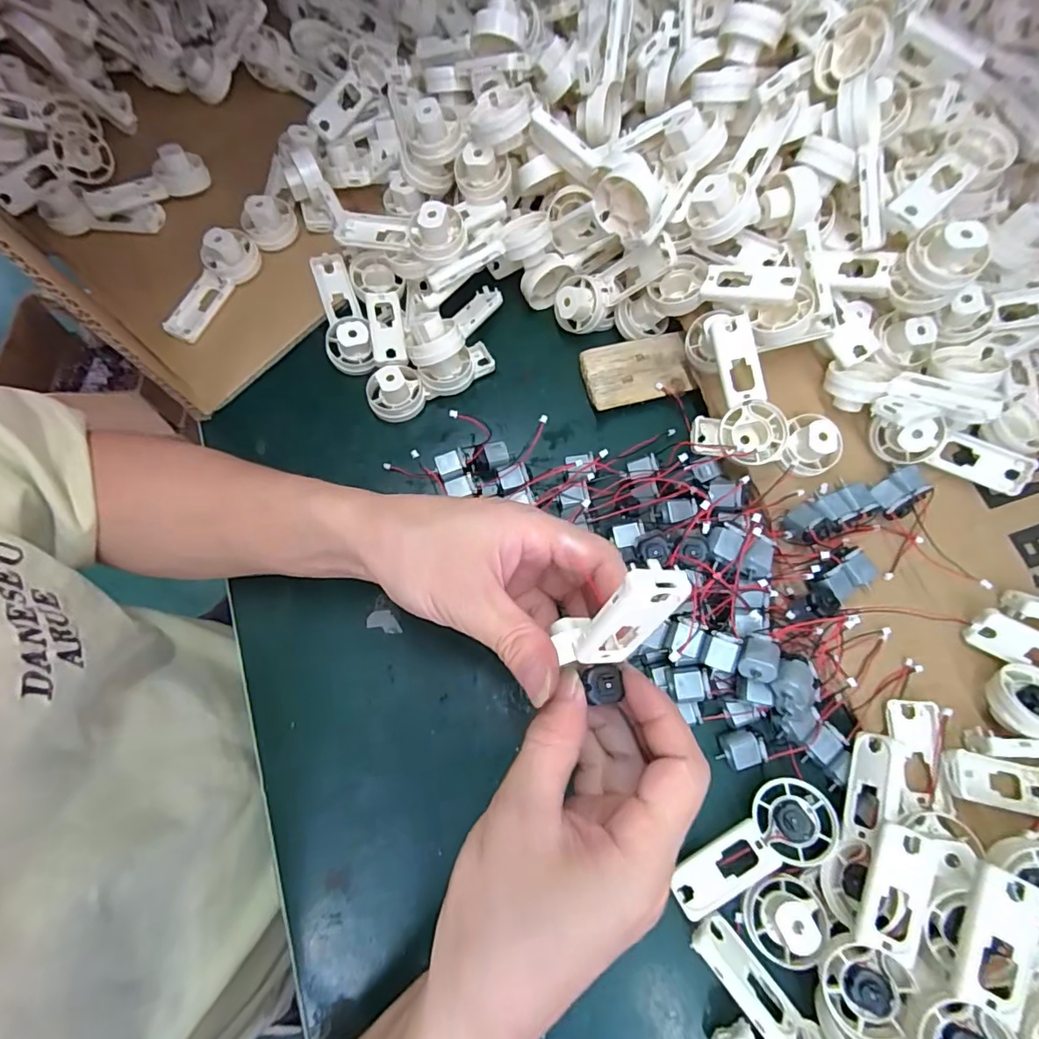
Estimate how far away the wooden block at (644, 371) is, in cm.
37.8
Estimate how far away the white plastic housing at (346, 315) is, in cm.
38.8
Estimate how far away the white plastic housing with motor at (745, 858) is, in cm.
27.6
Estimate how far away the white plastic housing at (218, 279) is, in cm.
38.6
